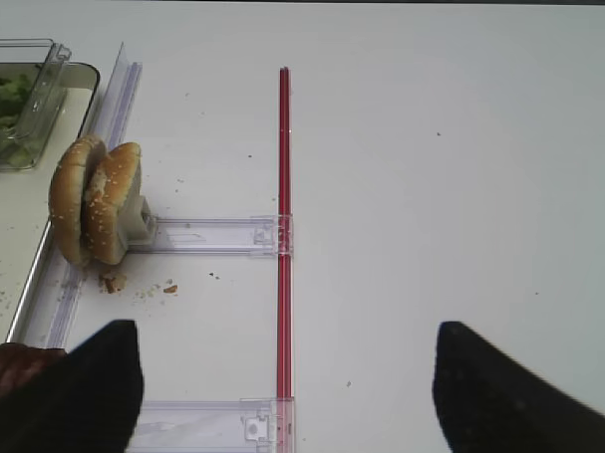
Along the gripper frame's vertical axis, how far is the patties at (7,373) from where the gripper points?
Down: 9.9 cm.
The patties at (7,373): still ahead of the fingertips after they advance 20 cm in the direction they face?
No.
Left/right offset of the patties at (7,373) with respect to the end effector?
Left: 15.2 cm.
